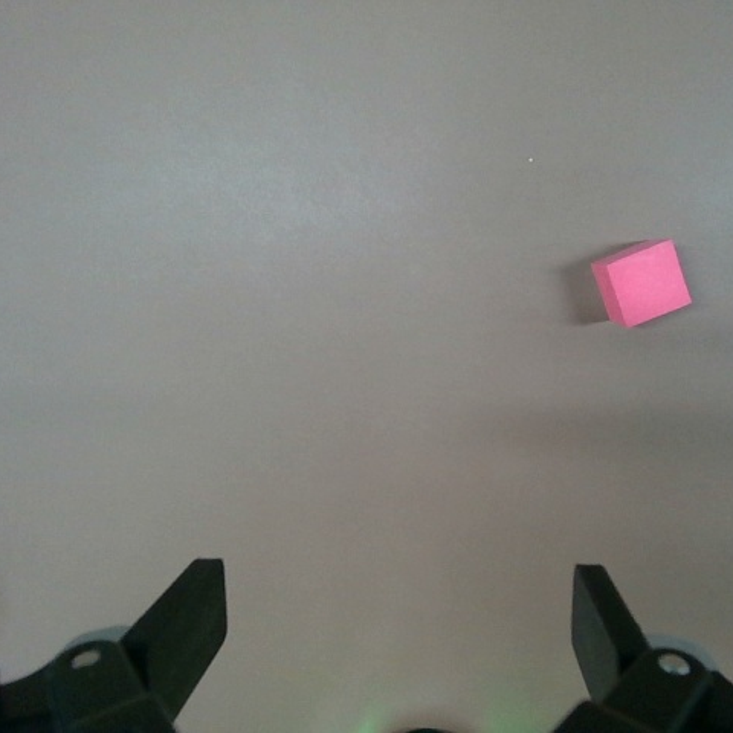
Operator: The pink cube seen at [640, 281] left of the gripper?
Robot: no
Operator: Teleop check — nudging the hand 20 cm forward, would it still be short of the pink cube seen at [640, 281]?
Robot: yes
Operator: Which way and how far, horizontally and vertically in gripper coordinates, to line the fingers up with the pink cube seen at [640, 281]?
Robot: right 18.6 cm and up 11.0 cm
